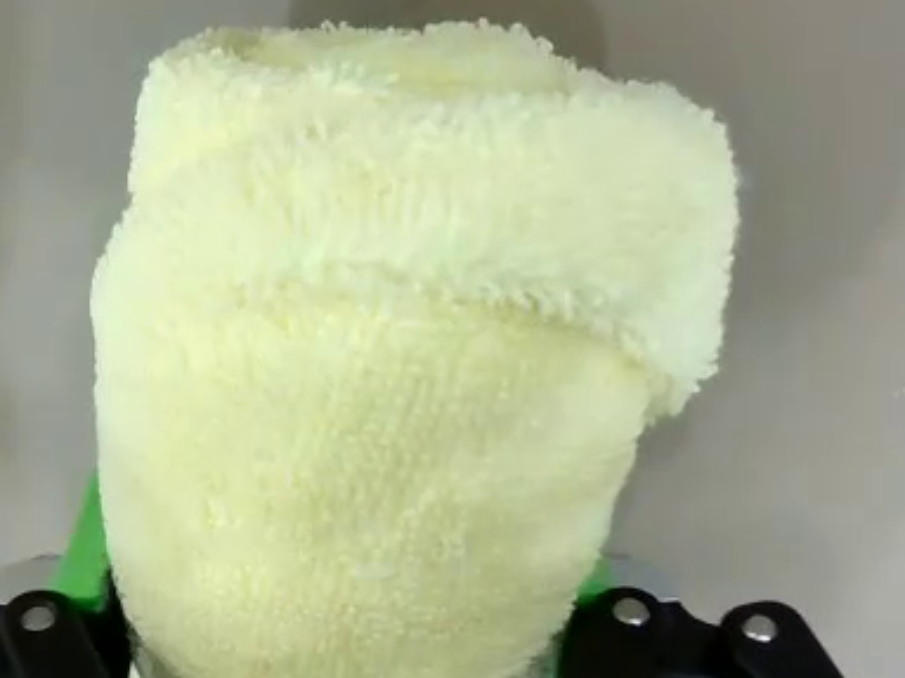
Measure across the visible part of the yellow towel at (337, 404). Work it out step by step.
Actual span: about 6.9 cm
Edges: (97, 414), (694, 391)
Apparent span = sqrt((694 - 97)^2 + (414 - 391)^2) = 597 px
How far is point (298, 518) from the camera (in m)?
0.088
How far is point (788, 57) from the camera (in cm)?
12.3
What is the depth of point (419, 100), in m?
0.081
